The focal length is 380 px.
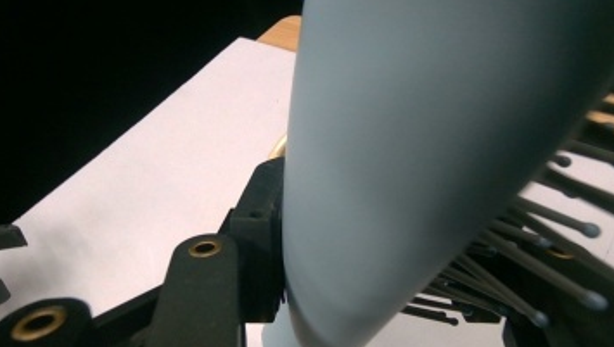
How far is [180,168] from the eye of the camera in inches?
17.00

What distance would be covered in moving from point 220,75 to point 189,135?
11.5 cm

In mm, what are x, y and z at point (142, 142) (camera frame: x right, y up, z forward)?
(-205, 39, 483)

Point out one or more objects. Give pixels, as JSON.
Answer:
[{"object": "hairbrush", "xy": [431, 126]}]

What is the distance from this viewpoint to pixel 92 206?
0.434 meters

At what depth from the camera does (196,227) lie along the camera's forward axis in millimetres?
370

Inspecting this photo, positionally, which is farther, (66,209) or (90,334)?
(66,209)

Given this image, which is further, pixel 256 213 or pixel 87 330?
pixel 256 213

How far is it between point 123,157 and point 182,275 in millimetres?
458

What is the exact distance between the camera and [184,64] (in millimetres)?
1175

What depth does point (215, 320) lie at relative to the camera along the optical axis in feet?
0.187

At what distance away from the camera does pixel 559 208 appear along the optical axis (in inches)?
10.68

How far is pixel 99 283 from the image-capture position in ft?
1.187

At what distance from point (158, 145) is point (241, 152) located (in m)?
0.122

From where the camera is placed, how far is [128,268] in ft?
1.190

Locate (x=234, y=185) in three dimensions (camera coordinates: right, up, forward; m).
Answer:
(-0.073, -0.012, 0.389)

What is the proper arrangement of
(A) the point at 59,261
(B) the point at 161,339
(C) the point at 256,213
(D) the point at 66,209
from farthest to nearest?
(D) the point at 66,209
(A) the point at 59,261
(C) the point at 256,213
(B) the point at 161,339

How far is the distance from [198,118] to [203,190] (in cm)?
12.5
